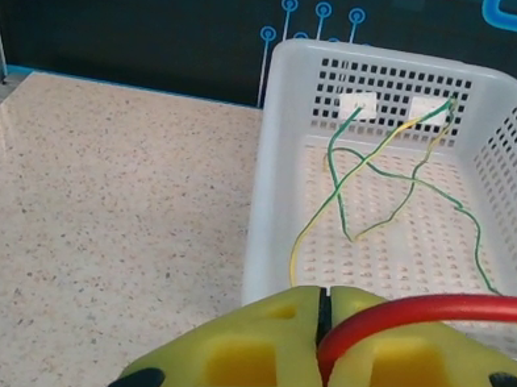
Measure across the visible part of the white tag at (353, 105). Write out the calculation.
Real span ≈ 4.0 cm
Endpoints: (340, 105), (376, 105)
Span in the image = 376 - 340 = 36 px
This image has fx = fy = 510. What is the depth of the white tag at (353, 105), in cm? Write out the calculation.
Depth = focal length · real span / span in the image = 510 · 4.0 / 36 = 56.7 cm
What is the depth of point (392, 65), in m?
0.535
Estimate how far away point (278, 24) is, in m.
0.563
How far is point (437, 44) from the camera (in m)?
0.570
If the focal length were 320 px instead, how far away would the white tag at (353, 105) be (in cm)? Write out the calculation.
Depth = focal length · real span / span in the image = 320 · 4.0 / 36 = 35.6 cm
